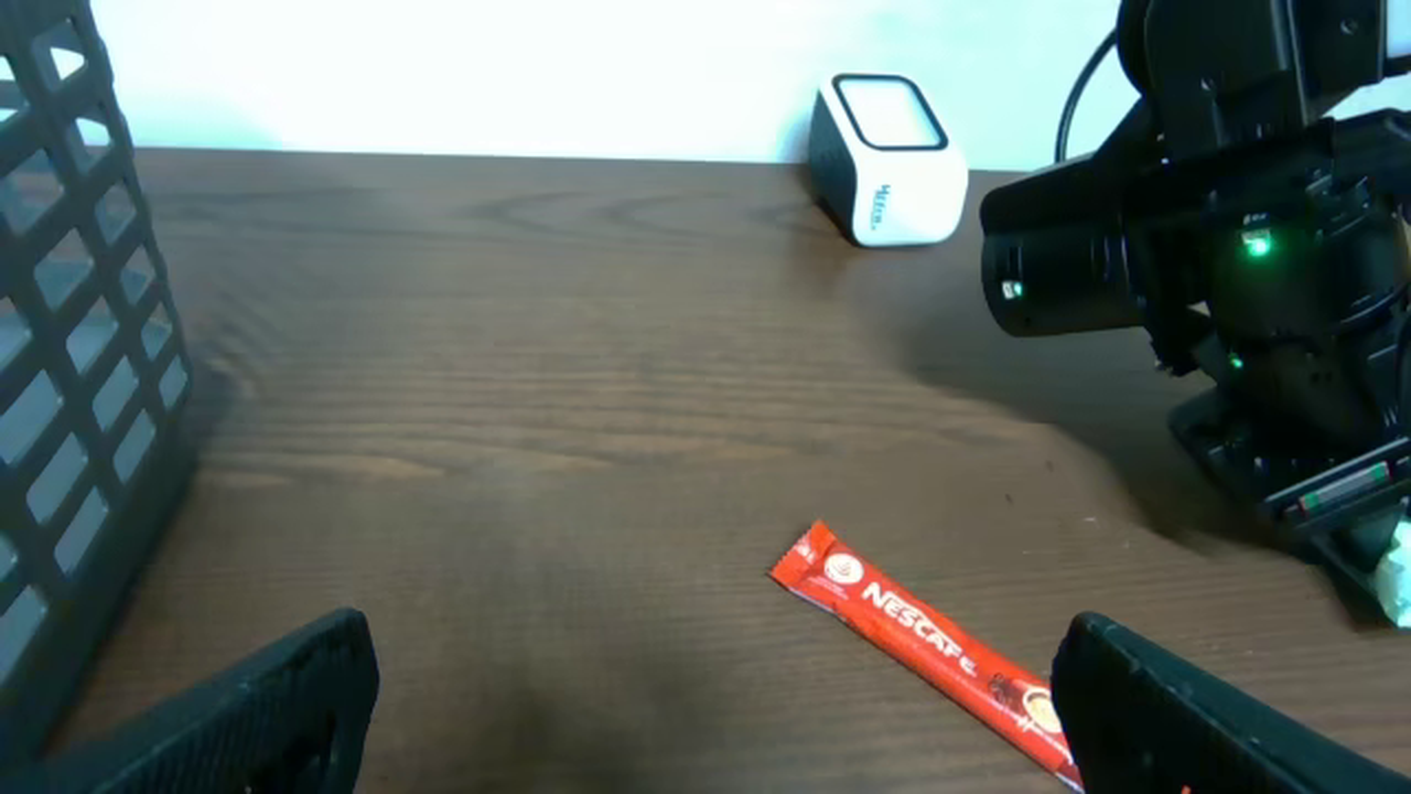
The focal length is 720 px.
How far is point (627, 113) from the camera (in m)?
0.575
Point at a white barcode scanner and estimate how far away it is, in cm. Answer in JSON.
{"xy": [889, 173], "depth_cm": 48.1}
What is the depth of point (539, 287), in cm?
43.2
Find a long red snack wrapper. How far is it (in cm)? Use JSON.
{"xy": [825, 574], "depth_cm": 28.1}
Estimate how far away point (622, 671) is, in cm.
25.2
